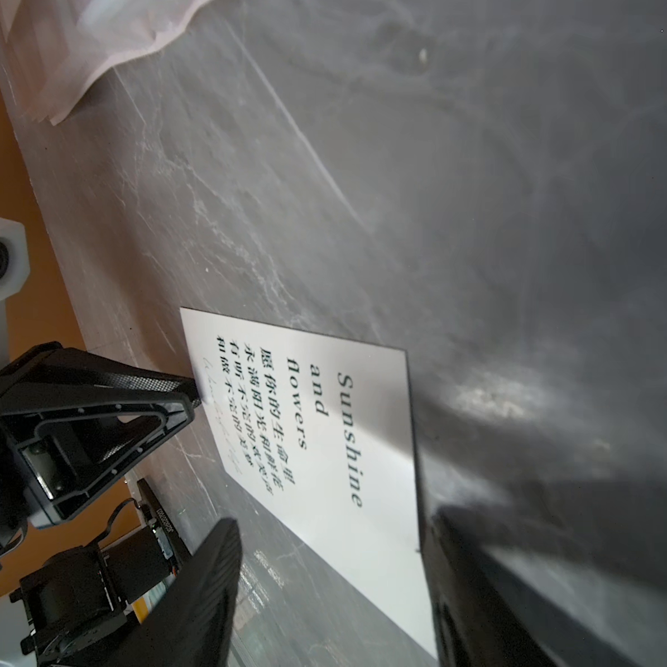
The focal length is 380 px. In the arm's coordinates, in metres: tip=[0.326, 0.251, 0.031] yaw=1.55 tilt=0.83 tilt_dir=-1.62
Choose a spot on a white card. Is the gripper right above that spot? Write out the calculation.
White card: pixel (303, 396)
Going straight down, the gripper lands at: (387, 491)
Offset right in the image: about -0.038 m
Offset up in the image: about 0.012 m
Image right, in the arm's axes = (cos(yaw), sin(yaw)) = (cos(1.55), sin(1.55)) = (0.021, 1.000)
Image up, in the arm's axes = (-sin(yaw), cos(yaw)) = (-1.000, 0.021)
Move = offset right * image right + offset up * image up = -0.038 * (0.021, 1.000) + 0.012 * (-1.000, 0.021) = (-0.013, -0.038) m
Goal = tip + move = (0.326, 0.251) + (-0.013, -0.038) = (0.313, 0.213) m
Length of the move = sqrt((-0.013)^2 + (-0.038)^2) = 0.040 m
Lined up (within 0.02 m)? 0.040 >= 0.02, so no
